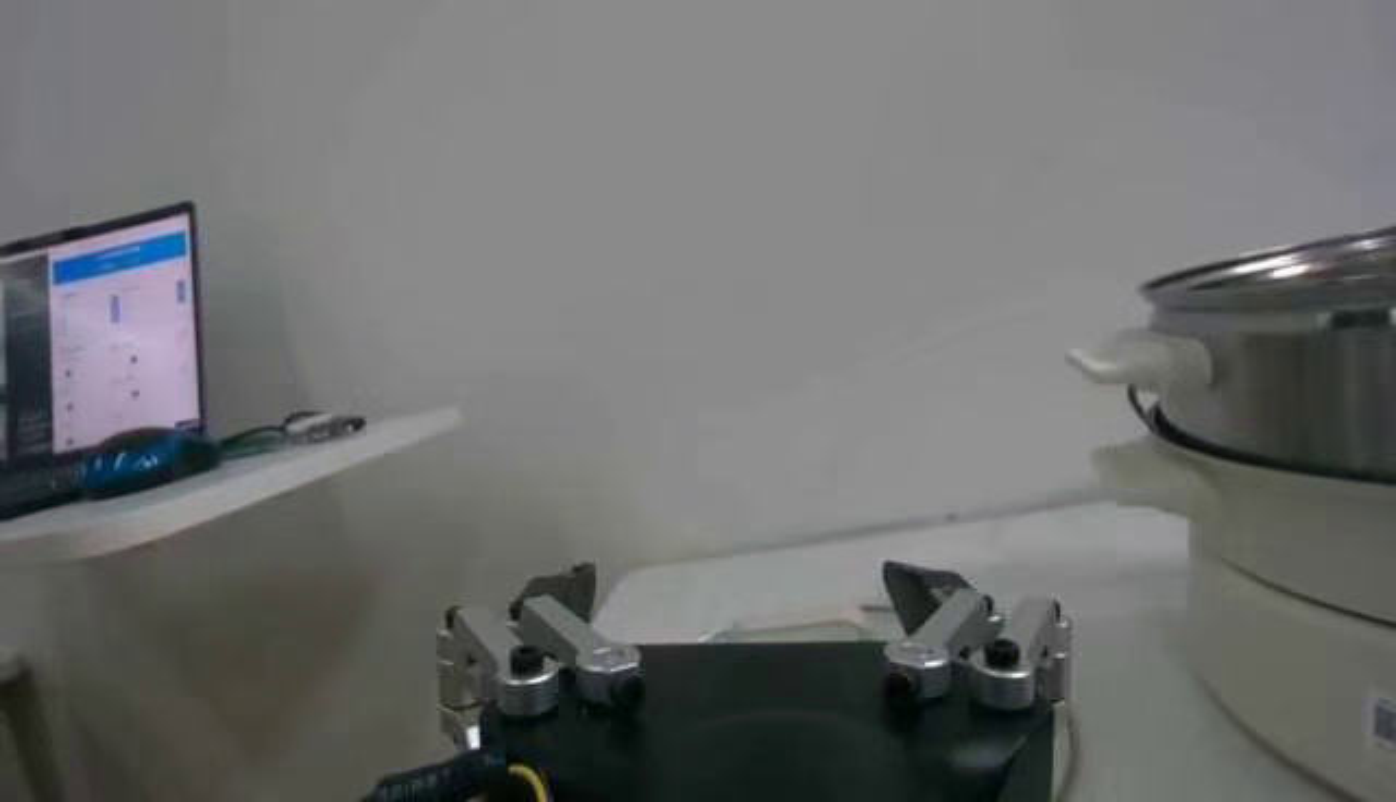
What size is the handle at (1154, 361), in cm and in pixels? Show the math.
Actual size ≈ 6.3 cm
Edges: (1081, 348), (1210, 372)
Size in the image = √((1210 - 1081)² + (372 - 348)²) = 131 px
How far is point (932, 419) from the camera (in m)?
0.710
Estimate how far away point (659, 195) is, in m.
0.719
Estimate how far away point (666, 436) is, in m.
0.761
